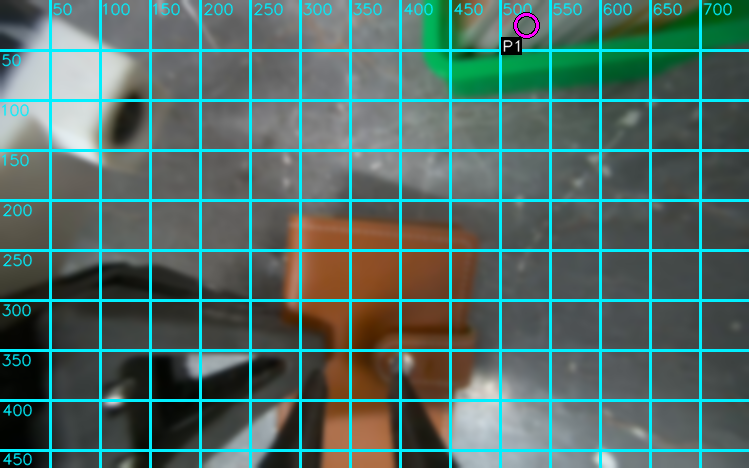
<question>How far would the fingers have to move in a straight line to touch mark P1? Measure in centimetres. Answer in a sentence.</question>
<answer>Mark P1 is located 13.6 centimetres from the end effector's fingertips.</answer>
